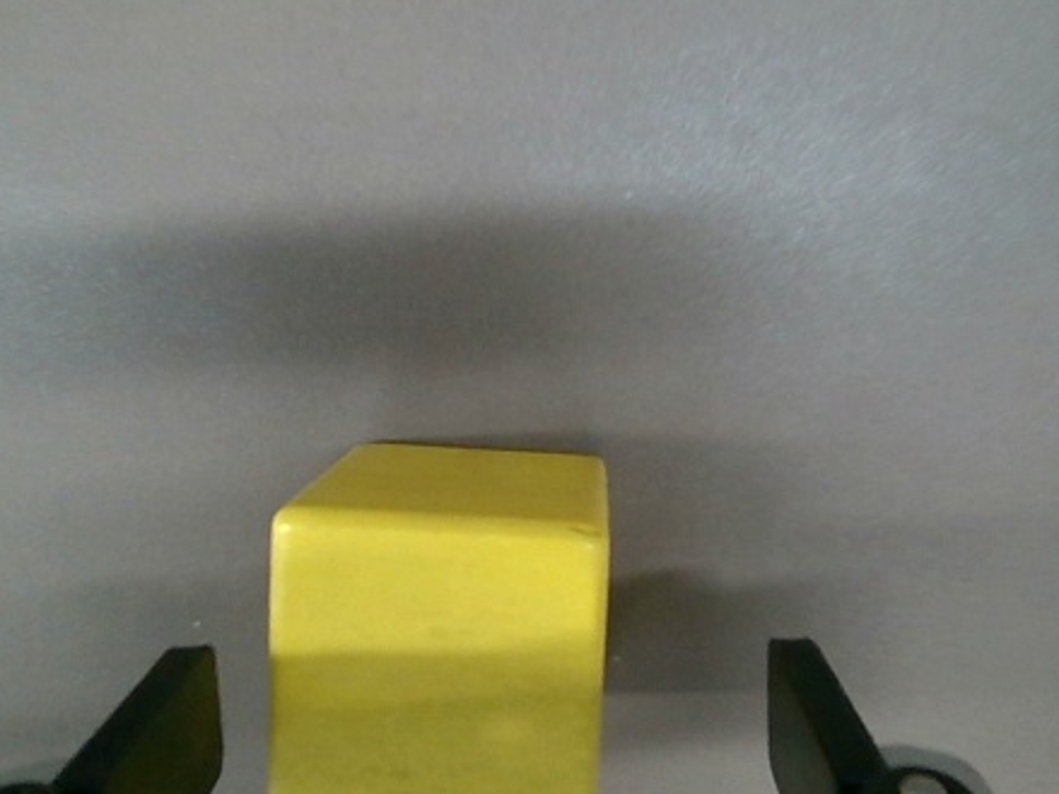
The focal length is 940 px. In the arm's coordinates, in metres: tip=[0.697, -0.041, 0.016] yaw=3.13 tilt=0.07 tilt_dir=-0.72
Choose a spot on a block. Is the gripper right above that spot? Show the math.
Block: pixel (442, 664)
Going straight down, the gripper lands at: (494, 659)
Offset right in the image ≈ -0.005 m
Offset up in the image ≈ 0.010 m
Image right, in the arm's axes = (cos(yaw), sin(yaw)) = (cos(3.13), sin(3.13)) = (-1.000, 0.012)
Image up, in the arm's axes = (-sin(yaw), cos(yaw)) = (-0.012, -1.000)
Move = offset right × image right + offset up × image up = -0.005 × (-1.000, 0.012) + 0.010 × (-0.012, -1.000) = (0.005, -0.010) m
Goal = tip + move = (0.697, -0.041) + (0.005, -0.010) = (0.702, -0.051) m
Length of the move = √(0.005² + (-0.010)²) = 0.011 m
Lined up (within 0.02 m)? 0.011 < 0.02, so yes
